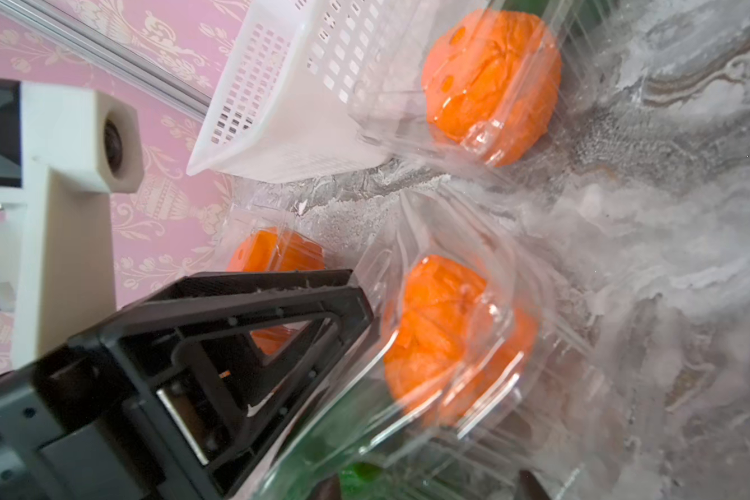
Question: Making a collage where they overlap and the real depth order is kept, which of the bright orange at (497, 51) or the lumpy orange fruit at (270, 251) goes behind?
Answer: the lumpy orange fruit

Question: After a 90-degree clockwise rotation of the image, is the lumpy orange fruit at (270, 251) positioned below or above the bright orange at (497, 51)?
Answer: above

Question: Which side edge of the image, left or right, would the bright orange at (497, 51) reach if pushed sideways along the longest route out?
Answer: left

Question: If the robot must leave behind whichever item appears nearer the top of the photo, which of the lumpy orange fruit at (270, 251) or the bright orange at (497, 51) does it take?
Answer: the lumpy orange fruit

